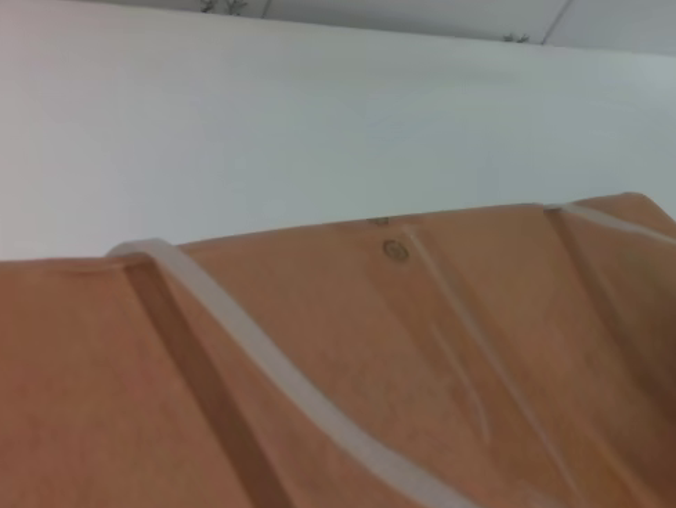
Input: Pick the nearer of pixel (668, 112) and pixel (278, 107).
Output: Pixel (278, 107).
Input: Pixel (401, 204) further away than pixel (614, 83)?
Output: No.
Input: How far is pixel (481, 164) from where the picture was taken?
Output: 716mm.
